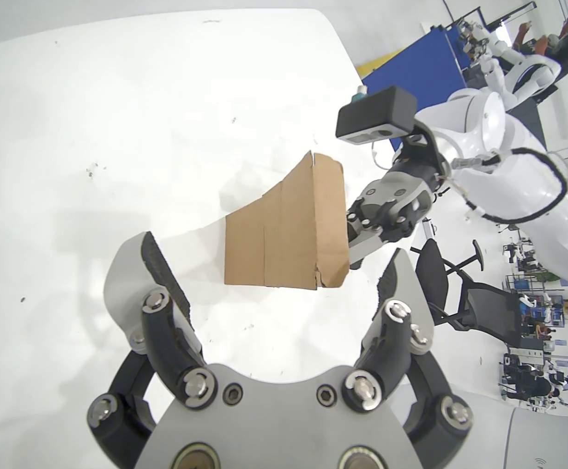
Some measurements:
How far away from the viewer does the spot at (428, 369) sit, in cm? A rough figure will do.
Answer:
7
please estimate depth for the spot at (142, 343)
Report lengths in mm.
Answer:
72
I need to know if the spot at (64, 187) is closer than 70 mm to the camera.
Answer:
no
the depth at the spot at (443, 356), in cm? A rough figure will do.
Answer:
257
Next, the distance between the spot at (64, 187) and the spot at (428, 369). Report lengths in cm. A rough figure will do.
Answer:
26
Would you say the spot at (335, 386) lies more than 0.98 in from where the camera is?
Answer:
yes
